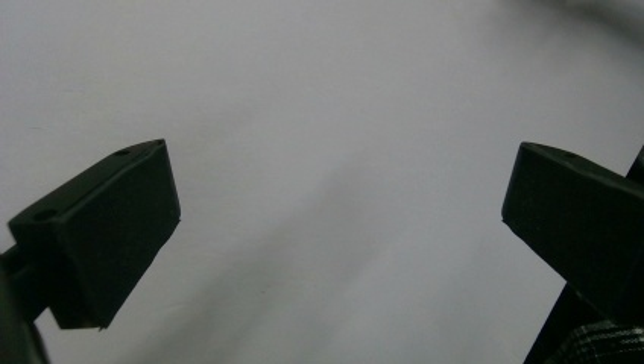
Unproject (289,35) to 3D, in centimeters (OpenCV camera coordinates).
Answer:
(-2.3, -10.1, 22.6)

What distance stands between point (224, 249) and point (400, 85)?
0.157 m

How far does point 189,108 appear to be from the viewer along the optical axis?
0.586ft

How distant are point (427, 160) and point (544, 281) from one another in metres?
0.087

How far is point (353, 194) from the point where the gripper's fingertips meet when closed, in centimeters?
6.7

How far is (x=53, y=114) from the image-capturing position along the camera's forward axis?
0.160 m

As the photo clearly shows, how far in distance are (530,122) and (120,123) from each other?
0.853 ft

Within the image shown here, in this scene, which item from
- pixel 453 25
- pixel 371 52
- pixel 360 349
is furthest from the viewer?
pixel 453 25

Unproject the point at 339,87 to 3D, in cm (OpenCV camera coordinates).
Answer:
(1.1, -6.1, 21.1)

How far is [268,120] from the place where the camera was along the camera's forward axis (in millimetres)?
186

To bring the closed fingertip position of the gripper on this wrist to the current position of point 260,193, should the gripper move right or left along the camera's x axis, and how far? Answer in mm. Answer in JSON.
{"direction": "left", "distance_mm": 35}

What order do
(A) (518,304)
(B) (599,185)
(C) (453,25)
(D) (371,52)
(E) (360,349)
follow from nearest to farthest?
(B) (599,185)
(E) (360,349)
(A) (518,304)
(D) (371,52)
(C) (453,25)

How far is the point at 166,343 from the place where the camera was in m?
0.123

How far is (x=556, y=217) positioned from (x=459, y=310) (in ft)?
0.311

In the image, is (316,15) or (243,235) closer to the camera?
(243,235)

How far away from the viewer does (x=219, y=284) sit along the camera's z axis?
13.7cm

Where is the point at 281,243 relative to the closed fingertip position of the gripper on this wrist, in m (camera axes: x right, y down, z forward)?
(-0.023, 0.033, 0.044)

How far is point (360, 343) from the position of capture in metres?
0.137

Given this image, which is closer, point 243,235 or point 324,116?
point 243,235

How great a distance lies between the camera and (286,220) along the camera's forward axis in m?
0.157

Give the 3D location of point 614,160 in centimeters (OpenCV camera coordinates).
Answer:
(20.6, -1.6, 23.1)

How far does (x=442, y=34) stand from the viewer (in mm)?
265

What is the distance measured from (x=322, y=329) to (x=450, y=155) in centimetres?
12.8

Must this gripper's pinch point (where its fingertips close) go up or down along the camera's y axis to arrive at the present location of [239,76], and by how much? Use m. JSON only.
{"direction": "up", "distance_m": 0.059}

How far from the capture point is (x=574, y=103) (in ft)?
0.840

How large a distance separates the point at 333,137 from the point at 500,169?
0.107 metres

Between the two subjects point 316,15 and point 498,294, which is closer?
point 498,294
